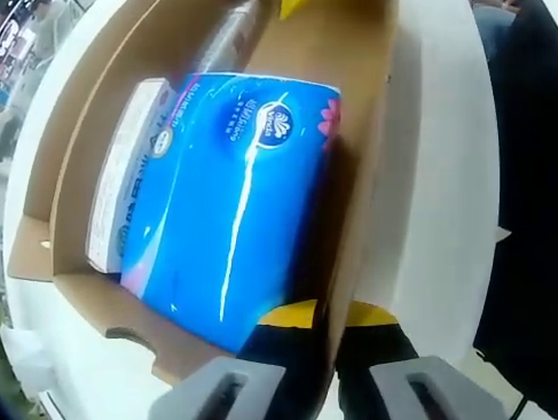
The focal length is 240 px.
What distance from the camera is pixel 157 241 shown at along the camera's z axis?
109 mm

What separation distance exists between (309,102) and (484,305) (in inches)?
7.18

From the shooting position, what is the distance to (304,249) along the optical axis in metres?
0.107

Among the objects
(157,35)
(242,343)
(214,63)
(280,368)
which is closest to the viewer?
(280,368)

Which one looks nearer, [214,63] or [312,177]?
[312,177]

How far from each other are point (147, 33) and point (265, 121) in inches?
4.53

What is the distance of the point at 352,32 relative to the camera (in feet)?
0.529

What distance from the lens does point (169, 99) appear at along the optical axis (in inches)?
4.93

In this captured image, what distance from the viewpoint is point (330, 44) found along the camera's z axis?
165 millimetres

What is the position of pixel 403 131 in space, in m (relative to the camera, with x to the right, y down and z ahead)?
(0.086, -0.055, 0.147)

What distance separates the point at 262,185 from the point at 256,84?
5.2 centimetres

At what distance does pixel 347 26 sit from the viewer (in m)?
0.163

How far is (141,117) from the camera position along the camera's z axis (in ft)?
0.381

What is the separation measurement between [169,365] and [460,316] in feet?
0.573

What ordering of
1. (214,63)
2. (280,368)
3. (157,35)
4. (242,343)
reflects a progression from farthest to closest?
(214,63)
(157,35)
(242,343)
(280,368)

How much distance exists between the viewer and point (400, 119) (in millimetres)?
148

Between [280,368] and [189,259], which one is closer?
[280,368]

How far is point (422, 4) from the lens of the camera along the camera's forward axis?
0.509 ft

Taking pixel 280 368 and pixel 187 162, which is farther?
pixel 187 162

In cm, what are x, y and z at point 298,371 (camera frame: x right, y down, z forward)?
(0.3, 4.7, 6.0)

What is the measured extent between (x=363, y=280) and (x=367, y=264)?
0.011m

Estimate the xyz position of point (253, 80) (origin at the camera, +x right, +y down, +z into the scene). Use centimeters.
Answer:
(-1.5, -6.3, 10.9)

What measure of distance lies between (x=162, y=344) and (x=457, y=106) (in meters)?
0.241
